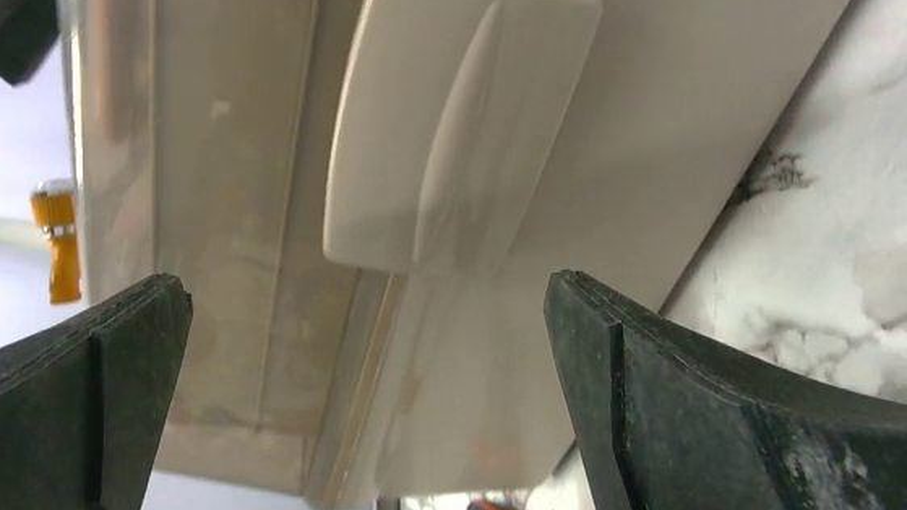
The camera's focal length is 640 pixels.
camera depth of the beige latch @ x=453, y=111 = 15.7 centimetres.
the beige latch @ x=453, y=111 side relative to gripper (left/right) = Right.
